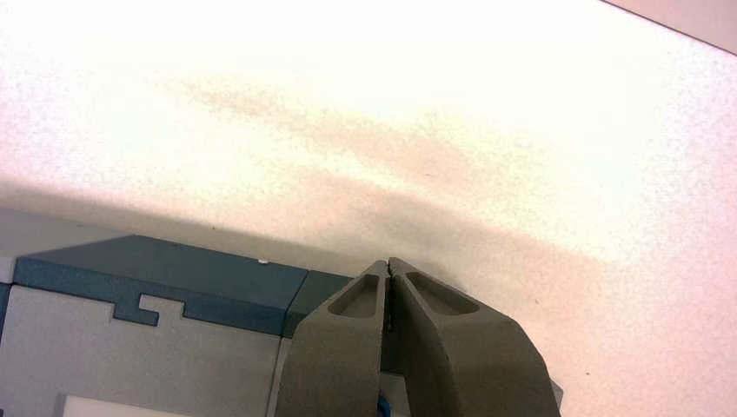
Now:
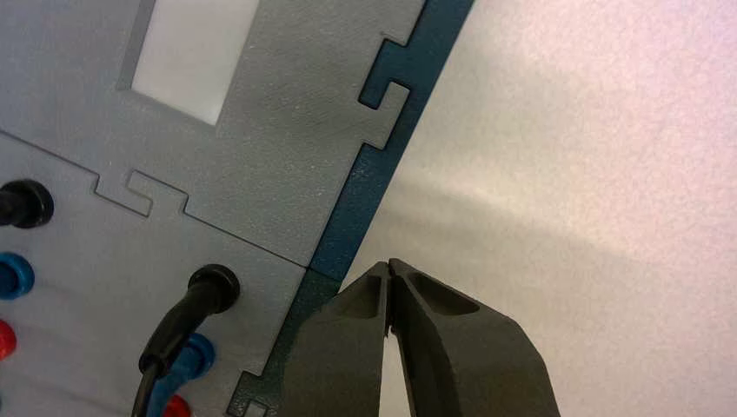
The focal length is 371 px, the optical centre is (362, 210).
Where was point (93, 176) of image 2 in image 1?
out of view
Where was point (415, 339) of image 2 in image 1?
on the gripper
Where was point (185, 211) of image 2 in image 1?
out of view
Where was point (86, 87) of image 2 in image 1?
out of view
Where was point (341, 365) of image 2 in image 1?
on the gripper
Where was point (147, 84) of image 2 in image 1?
out of view
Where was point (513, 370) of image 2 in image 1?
on the gripper
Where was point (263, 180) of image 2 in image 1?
out of view
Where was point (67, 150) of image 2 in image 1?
out of view
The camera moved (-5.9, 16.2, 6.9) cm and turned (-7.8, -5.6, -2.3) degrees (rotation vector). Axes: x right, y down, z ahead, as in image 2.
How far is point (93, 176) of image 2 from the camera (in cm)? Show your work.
In image 1: out of view, so can't triangulate
Depth by eye ≈ 14.7 cm
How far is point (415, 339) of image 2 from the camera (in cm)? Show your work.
In image 1: it moves with the camera, so can't triangulate
Depth by eye ≈ 9.9 cm
